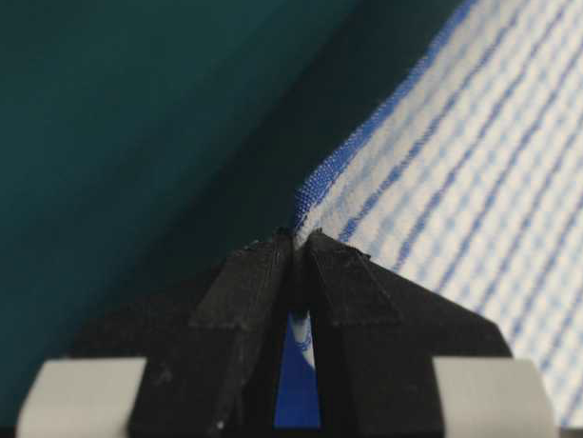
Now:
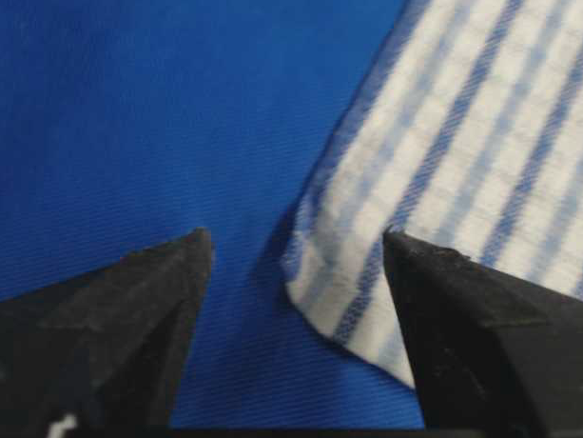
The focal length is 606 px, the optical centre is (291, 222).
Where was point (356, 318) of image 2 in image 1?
out of view
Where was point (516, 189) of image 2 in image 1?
out of view
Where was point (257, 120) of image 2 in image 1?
out of view
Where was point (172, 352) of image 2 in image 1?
on the gripper
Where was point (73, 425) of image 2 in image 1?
on the gripper
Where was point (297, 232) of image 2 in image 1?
out of view
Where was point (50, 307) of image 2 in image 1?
on the gripper
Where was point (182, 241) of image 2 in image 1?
on the gripper
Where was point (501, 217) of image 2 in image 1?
out of view
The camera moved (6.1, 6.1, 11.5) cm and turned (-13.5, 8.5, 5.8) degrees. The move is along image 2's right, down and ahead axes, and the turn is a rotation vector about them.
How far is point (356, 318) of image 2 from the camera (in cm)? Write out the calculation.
Match in image 1: out of view, so can't triangulate
Depth: about 15.8 cm
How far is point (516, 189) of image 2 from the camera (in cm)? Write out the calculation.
Match in image 1: out of view, so can't triangulate
Depth: about 16.3 cm
